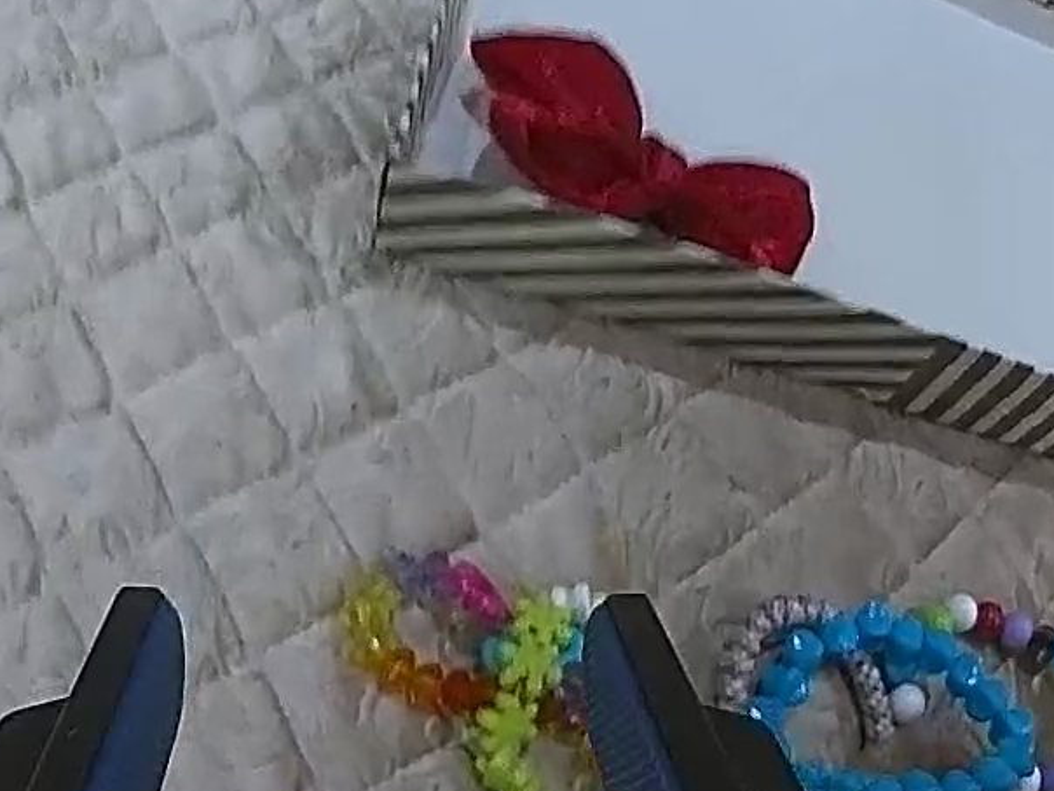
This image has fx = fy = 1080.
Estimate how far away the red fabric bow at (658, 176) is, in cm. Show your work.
Physical span ≈ 10.9 cm
Edges: (471, 51), (794, 267)
Span in pixels = √((794 - 471)² + (267 - 51)²) = 389 px
Distance from the camera = focal length × physical span / span in pixels = 1080 × 10.9 / 389 = 30.3 cm
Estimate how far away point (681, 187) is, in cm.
27.7
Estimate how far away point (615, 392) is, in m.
0.26
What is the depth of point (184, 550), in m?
0.23
